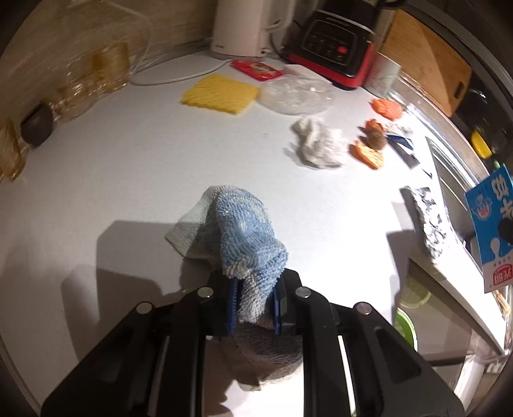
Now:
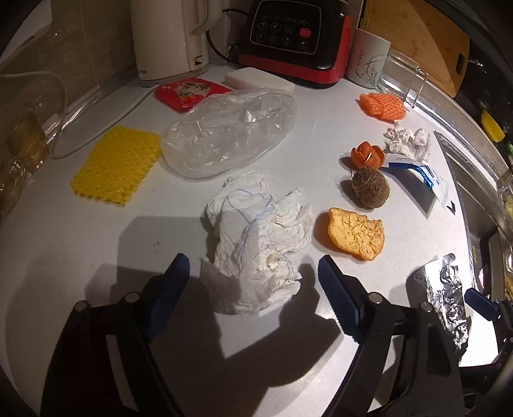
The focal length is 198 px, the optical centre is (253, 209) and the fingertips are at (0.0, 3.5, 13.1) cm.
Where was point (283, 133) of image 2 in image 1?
[329, 105]
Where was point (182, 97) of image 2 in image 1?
[258, 72]
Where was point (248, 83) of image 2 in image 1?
[302, 74]
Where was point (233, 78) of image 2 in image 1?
[291, 69]
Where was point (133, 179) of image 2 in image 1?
[243, 103]
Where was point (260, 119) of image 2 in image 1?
[320, 93]
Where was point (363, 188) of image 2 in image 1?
[372, 137]
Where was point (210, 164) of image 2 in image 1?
[295, 106]
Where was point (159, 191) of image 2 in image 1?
[259, 113]
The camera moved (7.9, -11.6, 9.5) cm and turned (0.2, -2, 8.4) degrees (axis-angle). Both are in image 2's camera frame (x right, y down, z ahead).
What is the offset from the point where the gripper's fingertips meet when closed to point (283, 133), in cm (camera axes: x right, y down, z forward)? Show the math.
In image 1: (329, 105)
Lens distortion: too large to triangulate
Depth ~ 18.5 cm
Right of the camera ~ 3.0 cm
Down from the camera ~ -7.5 cm
Offset = (right, down, depth) - fingertips = (3.0, -7.5, 18.5) - (0.0, 3.5, 13.1) = (3.0, -11.0, 5.4) cm
Between the fingers? no
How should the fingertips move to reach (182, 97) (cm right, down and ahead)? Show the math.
In image 1: (258, 72)
Lens distortion: too large to triangulate
Depth ~ 23.1 cm
Right of the camera ~ -9.8 cm
Down from the camera ~ -15.4 cm
Offset = (right, down, depth) - fingertips = (-9.8, -15.4, 23.1) - (0.0, 3.5, 13.1) = (-9.8, -18.9, 10.0) cm
Between the fingers? no
